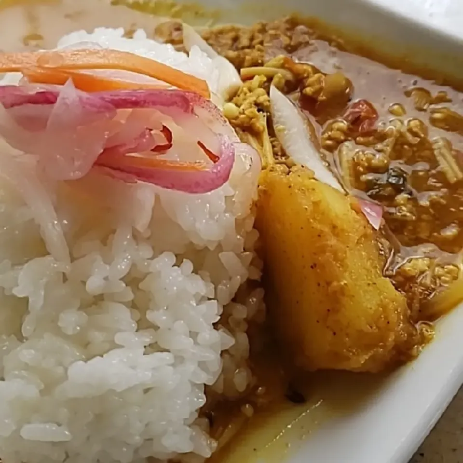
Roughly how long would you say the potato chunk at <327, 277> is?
4.7 cm
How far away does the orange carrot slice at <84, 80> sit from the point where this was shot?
20.8 cm
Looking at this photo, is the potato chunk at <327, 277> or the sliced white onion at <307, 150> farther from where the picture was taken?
The sliced white onion
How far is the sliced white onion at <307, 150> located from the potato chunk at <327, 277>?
5.2 cm
